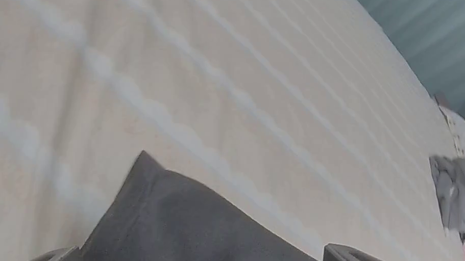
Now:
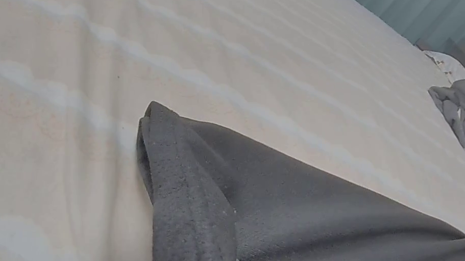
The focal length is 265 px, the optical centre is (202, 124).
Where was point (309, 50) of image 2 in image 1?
[321, 106]
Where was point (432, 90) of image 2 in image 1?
[433, 158]
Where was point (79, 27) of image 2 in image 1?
[73, 53]
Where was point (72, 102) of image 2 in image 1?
[43, 155]
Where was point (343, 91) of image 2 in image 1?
[341, 161]
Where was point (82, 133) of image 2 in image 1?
[47, 195]
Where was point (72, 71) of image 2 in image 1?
[52, 114]
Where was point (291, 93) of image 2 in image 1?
[284, 163]
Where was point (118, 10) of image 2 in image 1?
[124, 32]
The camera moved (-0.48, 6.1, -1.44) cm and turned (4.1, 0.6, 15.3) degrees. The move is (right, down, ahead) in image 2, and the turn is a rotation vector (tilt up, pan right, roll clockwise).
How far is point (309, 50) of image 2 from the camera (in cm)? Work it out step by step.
In image 1: (321, 106)
Lens distortion: too large to triangulate
Estimated depth ≈ 33.7 cm
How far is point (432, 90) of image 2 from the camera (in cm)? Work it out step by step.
In image 1: (433, 158)
Lens distortion: too large to triangulate
Estimated depth ≈ 55.7 cm
